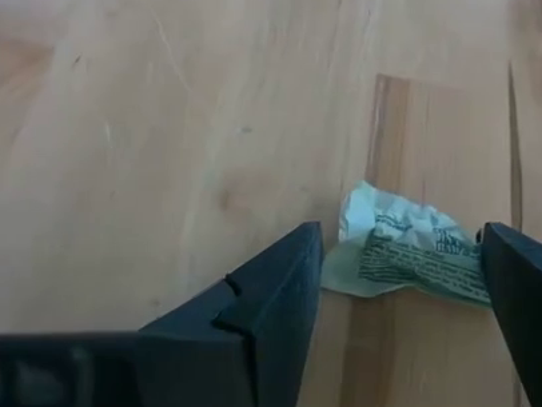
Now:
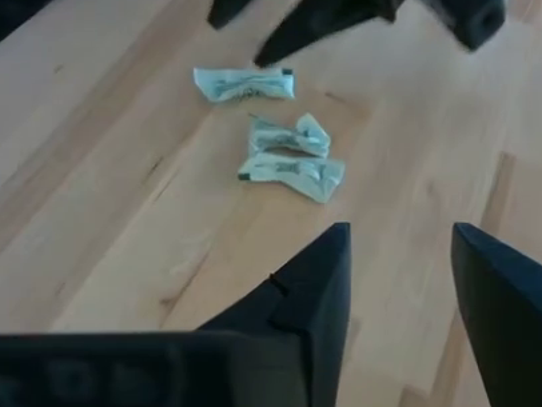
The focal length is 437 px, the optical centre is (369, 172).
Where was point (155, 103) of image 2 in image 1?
out of view
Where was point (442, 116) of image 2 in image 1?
[240, 21]
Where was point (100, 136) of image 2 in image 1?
out of view
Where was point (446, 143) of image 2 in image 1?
[255, 79]
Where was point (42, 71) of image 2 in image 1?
out of view
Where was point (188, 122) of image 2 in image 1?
out of view
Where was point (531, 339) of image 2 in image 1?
on the gripper
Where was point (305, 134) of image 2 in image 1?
out of view
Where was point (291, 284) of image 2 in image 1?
on the gripper
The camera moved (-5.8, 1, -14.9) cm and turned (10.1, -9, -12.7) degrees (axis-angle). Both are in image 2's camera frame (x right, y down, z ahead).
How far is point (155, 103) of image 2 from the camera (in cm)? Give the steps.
Match in image 1: out of view, so can't triangulate
Depth by eye ≈ 26.4 cm
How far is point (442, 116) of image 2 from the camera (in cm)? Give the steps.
Match in image 1: (240, 21)
Lens distortion: small
Corrected for the turn = (240, 21) rotated by (-10.1, 9, 12.7) degrees = (341, 90)
Parallax in x = 341 − 442 = -101 px
Pixels from centre = 341 − 369 = -28 px
Depth = (focal length × move right − pixels from centre × move ahead) ÷ parallax = (437 × (-5.8) − (-28) × (-14.9)) ÷ (-101) = (-2534.6 − 417.2) ÷ (-101) = -2951.8 ÷ (-101) = 29.2 cm
